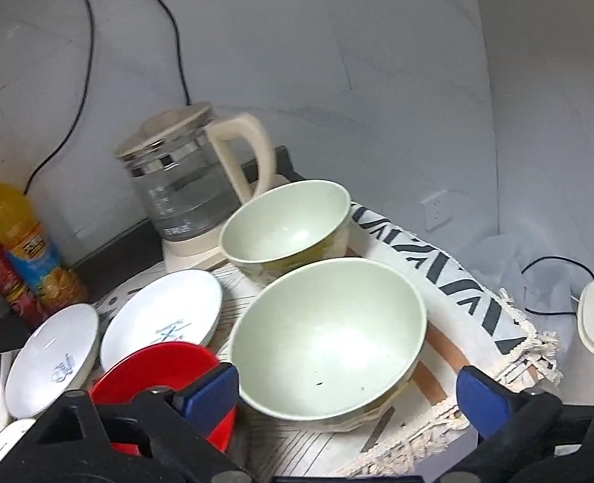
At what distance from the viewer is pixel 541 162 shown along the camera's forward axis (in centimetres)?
82.0

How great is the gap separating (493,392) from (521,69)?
902mm

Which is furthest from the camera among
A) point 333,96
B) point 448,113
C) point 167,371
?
point 448,113

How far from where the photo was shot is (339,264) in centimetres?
34.0

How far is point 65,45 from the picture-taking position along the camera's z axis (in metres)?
0.49

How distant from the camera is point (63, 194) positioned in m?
0.59

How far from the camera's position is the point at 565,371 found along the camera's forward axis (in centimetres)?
60.5

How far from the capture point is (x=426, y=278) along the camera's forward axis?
38.2cm

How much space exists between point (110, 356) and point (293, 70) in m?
0.56

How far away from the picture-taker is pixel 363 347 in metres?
0.34

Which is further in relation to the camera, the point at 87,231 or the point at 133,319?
the point at 87,231

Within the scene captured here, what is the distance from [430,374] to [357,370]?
66mm

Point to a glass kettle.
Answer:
(184, 191)

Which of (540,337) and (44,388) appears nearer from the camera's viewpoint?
(540,337)

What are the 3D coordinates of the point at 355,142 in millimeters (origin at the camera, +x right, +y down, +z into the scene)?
(116, -206, 783)

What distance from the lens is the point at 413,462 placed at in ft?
0.89

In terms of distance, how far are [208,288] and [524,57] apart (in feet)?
2.68

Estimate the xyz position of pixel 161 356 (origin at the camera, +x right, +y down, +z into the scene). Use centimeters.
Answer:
(-12.5, 10.0, 32.7)

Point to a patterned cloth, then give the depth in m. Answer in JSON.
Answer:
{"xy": [446, 265], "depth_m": 0.387}
